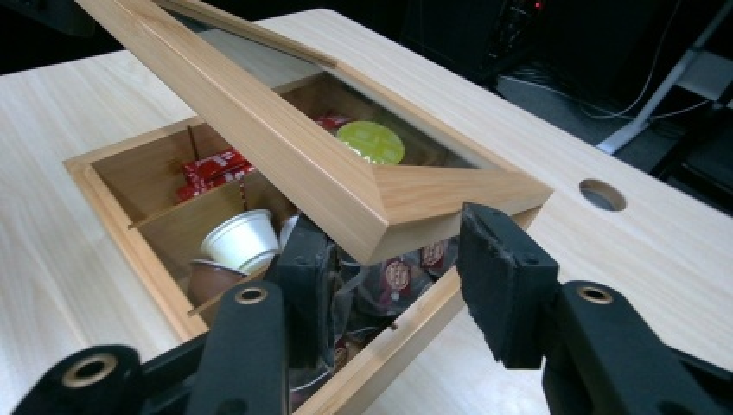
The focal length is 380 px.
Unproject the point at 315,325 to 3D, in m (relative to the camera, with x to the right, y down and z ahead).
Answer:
(-0.010, 0.024, 0.075)

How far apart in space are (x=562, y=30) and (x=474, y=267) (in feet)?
7.107

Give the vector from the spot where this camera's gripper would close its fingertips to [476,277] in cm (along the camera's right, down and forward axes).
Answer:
(1.7, 1.0, -2.5)

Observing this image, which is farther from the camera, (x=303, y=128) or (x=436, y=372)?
(x=436, y=372)

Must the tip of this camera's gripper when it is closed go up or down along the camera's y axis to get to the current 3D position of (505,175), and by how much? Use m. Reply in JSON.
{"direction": "up", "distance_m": 0.025}

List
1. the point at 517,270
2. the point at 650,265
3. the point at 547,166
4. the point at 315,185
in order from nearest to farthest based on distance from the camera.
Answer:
the point at 517,270
the point at 315,185
the point at 650,265
the point at 547,166

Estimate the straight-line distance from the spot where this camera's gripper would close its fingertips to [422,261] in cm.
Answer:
12.7

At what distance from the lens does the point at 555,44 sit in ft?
6.205

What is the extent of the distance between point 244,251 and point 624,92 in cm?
215.7

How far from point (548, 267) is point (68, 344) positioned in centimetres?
28.5

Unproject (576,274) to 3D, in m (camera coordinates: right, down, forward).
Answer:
(0.182, 0.058, 0.322)

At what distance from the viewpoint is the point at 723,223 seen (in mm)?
395

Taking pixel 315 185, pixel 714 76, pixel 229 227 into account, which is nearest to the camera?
pixel 315 185

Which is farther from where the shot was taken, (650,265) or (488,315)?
(650,265)

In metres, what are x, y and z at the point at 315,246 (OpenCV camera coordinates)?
(-0.011, 0.009, 0.082)

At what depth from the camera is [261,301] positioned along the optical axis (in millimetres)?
65

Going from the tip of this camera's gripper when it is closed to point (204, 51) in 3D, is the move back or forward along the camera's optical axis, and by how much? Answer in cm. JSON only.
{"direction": "forward", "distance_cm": 5.0}

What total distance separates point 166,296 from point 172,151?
13.5cm

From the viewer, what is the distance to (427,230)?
10.4 centimetres

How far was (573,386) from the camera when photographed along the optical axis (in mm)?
64

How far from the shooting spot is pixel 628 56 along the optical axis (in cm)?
147.4

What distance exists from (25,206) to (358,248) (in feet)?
1.138

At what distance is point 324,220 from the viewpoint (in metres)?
0.093

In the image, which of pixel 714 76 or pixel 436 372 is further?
pixel 714 76

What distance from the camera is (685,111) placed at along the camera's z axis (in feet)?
5.535

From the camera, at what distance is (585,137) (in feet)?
5.471

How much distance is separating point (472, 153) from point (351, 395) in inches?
7.63
